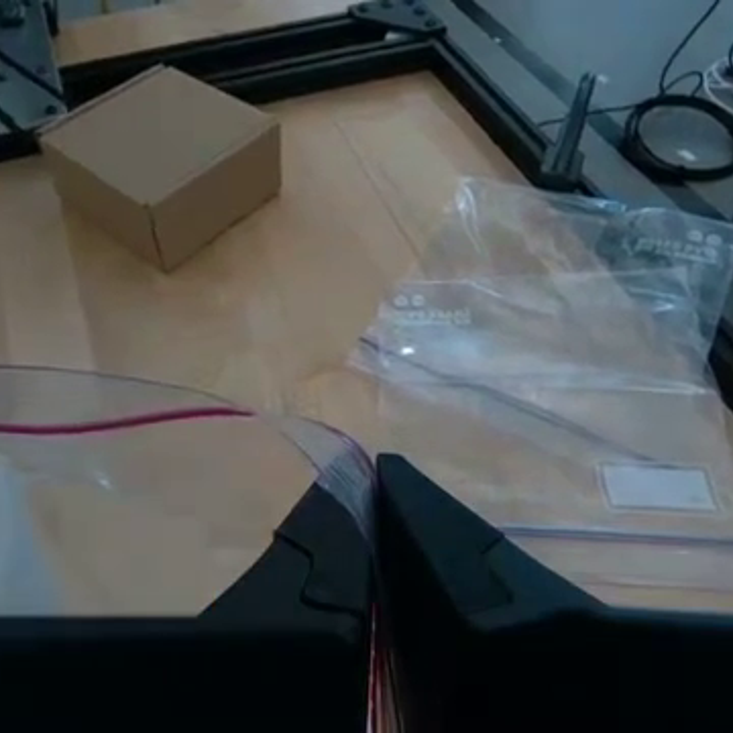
Please work out how wide the small cardboard box is. In cm, please. Digits only. 11.8
In this picture, how far from the camera is the small cardboard box, in cm? Digits only. 38.0
